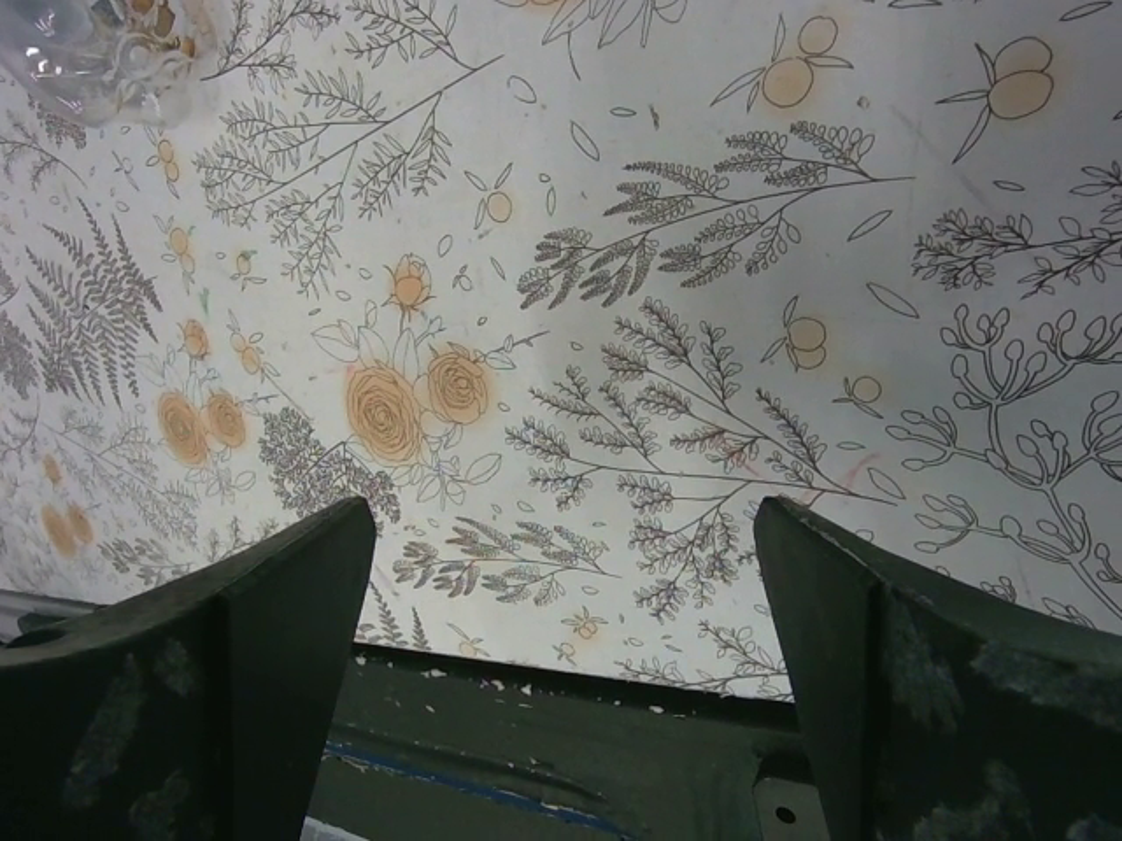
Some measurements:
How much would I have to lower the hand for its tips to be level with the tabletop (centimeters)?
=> 6.6
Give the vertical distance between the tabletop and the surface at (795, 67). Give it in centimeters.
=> 0.0
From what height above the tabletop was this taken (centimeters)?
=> 18.0
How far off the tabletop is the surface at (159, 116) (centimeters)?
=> 2.2
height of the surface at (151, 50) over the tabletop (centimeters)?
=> 2.7
